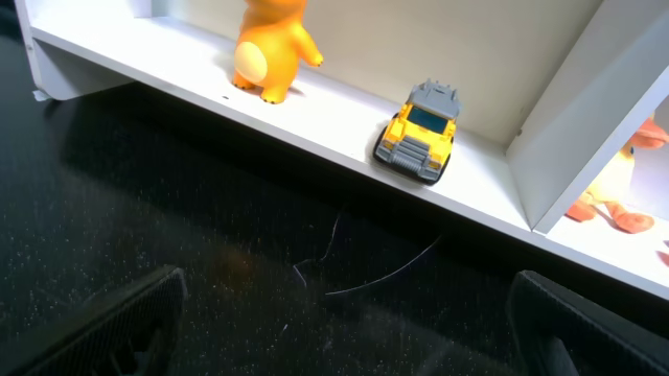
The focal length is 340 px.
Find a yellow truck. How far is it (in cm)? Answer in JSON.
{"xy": [414, 142], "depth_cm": 27.6}
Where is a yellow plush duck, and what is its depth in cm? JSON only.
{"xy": [604, 192], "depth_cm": 35.1}
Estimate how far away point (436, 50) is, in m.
0.418
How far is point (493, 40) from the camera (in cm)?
39.4
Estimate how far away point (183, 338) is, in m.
0.228
